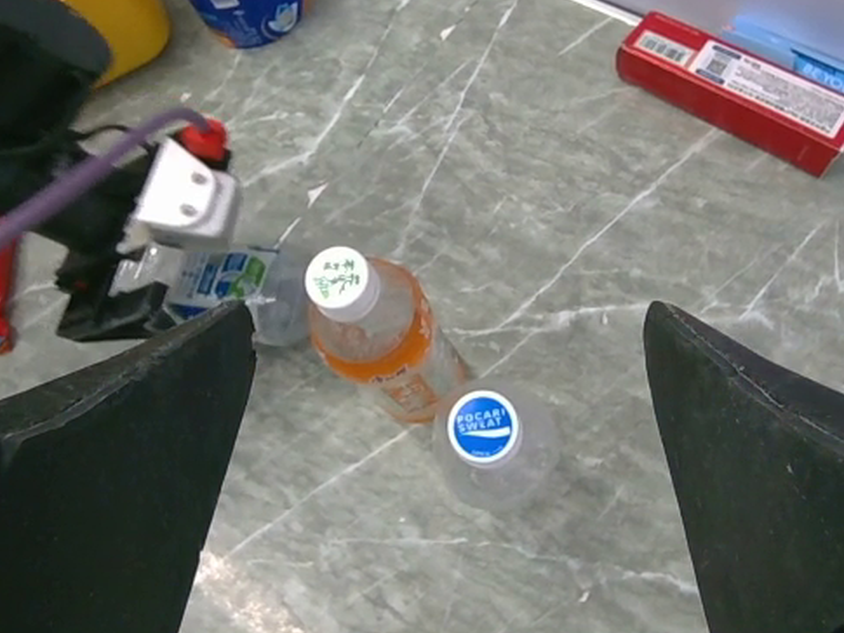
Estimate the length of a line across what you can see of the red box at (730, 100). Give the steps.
Physical size ≈ 5.8 cm
Edge pixels: (718, 125), (753, 57)
Size in the image = √((753 − 718)² + (125 − 57)²) = 76 px
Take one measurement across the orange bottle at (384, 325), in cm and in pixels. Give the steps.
Physical size ≈ 5.8 cm
Edge pixels: (342, 374), (418, 286)
Size in the image = √((418 − 342)² + (374 − 286)²) = 116 px
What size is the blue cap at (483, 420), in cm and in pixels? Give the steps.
Physical size ≈ 2.9 cm
Edge pixels: (483, 390), (483, 463)
Size in the image = 463 − 390 = 73 px
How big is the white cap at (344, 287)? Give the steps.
Physical size ≈ 3.3 cm
Edge pixels: (318, 256), (366, 313)
Size in the image = √((366 − 318)² + (313 − 256)²) = 75 px
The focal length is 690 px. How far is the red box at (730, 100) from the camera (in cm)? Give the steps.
Depth = focal length × physical size / size in the image = 690 × 5.8 / 76 = 52.7 cm
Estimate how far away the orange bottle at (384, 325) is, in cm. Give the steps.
Depth = focal length × physical size / size in the image = 690 × 5.8 / 116 = 34.5 cm
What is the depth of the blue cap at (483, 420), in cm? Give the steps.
Depth = focal length × physical size / size in the image = 690 × 2.9 / 73 = 27.4 cm
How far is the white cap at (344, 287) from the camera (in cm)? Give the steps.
Depth = focal length × physical size / size in the image = 690 × 3.3 / 75 = 30.4 cm
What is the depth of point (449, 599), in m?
0.44
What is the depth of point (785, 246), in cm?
51.7
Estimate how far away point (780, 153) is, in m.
0.54
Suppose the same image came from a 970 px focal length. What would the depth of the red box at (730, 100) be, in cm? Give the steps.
Depth = focal length × physical size / size in the image = 970 × 5.8 / 76 = 74.0 cm
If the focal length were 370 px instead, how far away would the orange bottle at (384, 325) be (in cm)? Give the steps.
Depth = focal length × physical size / size in the image = 370 × 5.8 / 116 = 18.5 cm
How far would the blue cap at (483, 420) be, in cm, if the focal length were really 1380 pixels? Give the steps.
Depth = focal length × physical size / size in the image = 1380 × 2.9 / 73 = 54.8 cm
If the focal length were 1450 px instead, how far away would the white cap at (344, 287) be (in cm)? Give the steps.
Depth = focal length × physical size / size in the image = 1450 × 3.3 / 75 = 63.8 cm
